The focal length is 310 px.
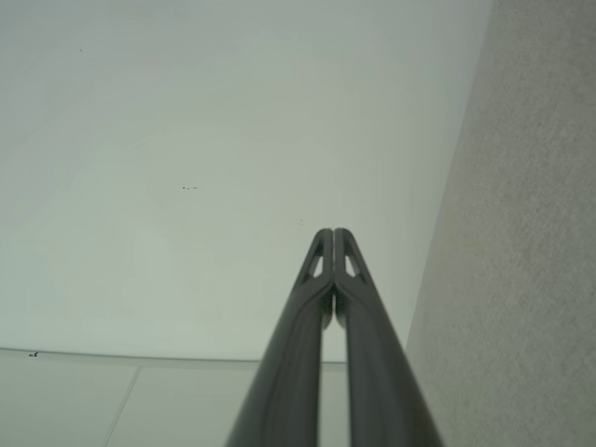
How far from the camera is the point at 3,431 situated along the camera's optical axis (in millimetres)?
805

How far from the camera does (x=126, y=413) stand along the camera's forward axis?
85.1 centimetres

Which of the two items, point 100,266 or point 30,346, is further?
point 30,346

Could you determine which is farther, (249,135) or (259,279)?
(259,279)

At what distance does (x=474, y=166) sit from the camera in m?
0.299

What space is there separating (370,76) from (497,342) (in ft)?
1.549

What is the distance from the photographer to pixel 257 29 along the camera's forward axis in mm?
519

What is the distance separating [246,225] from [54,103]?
0.463m

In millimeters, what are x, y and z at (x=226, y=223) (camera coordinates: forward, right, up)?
(783, -178, 2)

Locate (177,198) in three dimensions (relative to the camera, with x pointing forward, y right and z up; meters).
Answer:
(0.753, -0.284, 0.061)

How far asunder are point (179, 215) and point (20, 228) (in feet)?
1.532

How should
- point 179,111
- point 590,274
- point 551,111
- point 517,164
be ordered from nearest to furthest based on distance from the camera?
point 590,274, point 551,111, point 517,164, point 179,111

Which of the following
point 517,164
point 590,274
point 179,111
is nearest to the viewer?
point 590,274

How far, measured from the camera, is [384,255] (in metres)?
0.787

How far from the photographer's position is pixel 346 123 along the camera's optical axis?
59.1cm

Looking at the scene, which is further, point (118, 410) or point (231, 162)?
point (118, 410)

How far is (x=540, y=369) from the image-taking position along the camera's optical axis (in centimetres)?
18.6

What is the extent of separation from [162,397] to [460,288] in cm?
90.1

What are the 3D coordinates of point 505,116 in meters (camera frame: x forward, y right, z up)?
(0.239, 0.177, 0.092)

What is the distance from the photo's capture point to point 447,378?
0.358 m

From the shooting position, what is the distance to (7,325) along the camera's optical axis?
1064 mm

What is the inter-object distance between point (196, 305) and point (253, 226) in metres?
0.374

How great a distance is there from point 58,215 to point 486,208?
38.17 inches
